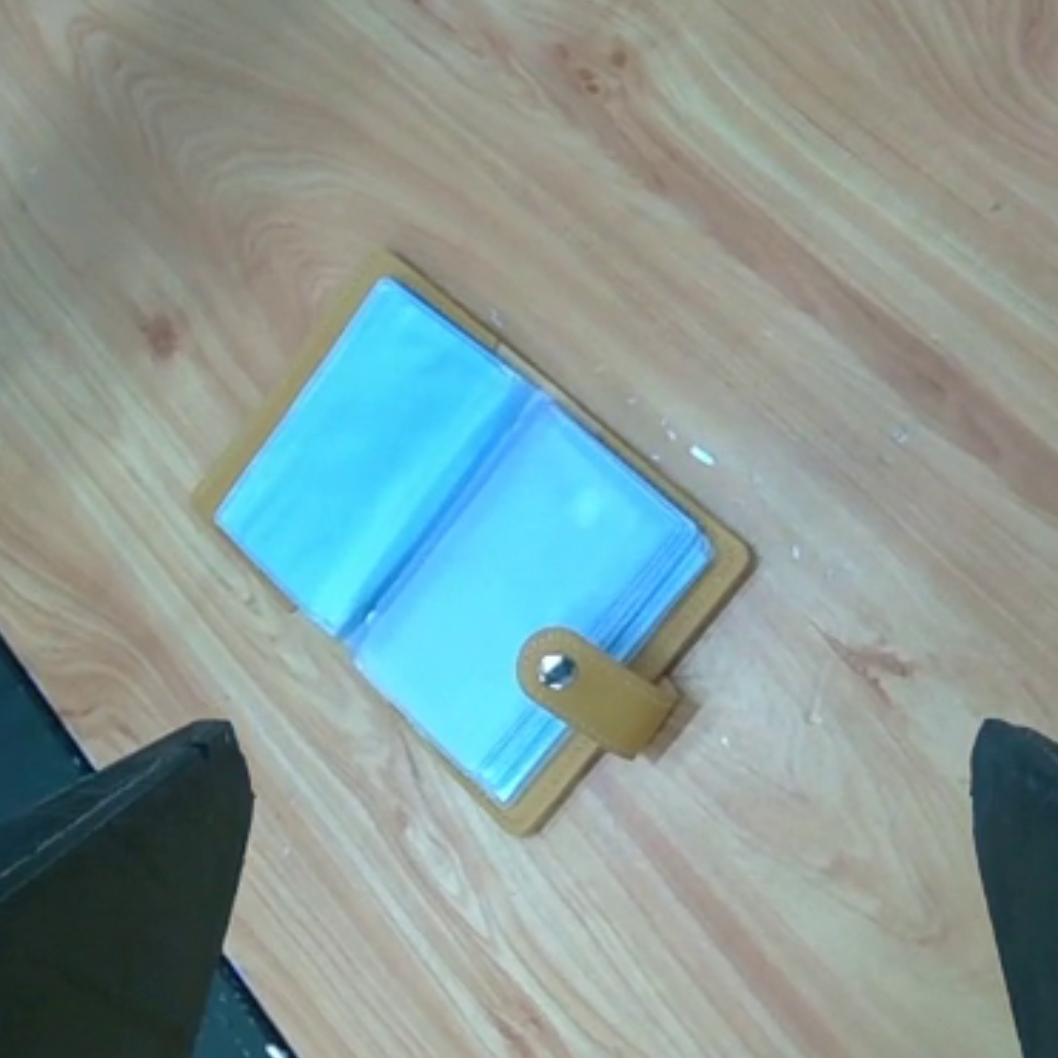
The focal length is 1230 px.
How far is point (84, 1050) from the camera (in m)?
0.10
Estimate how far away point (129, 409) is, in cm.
41.4
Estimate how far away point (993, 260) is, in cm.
31.7
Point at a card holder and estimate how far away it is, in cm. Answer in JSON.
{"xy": [466, 543], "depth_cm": 35.1}
